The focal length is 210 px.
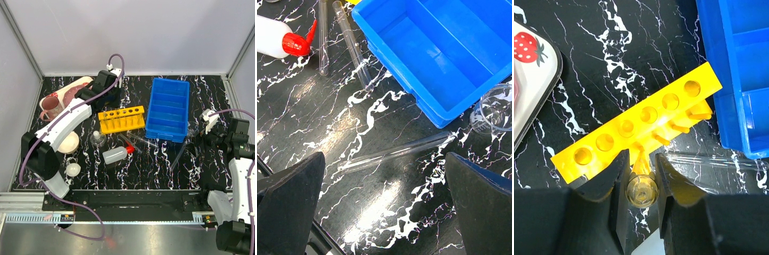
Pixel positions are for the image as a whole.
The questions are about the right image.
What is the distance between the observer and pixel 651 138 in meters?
0.320

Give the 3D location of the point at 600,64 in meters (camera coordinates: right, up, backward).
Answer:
(-0.067, 0.104, -0.341)

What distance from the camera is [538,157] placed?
0.341 meters

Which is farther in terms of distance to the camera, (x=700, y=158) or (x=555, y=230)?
(x=700, y=158)

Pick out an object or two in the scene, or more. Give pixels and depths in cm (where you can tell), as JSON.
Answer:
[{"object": "thin clear test tube", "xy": [641, 190]}, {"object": "yellow holed rack", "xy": [641, 122], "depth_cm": 25.8}]

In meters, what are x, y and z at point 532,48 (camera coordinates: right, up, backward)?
(-0.172, 0.125, -0.329)

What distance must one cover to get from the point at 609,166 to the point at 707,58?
0.296 m

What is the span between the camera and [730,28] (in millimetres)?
263

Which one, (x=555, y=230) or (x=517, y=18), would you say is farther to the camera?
(x=517, y=18)

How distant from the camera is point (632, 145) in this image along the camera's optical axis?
0.282 metres

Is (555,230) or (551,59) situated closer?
(555,230)

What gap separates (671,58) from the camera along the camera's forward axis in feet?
1.136

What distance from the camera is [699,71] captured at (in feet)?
0.839

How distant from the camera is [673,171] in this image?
0.102 metres

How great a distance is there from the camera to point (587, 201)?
0.042m

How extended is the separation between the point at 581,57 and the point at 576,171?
189 mm

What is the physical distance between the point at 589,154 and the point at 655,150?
125 millimetres

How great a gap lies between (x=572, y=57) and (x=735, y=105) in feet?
0.854
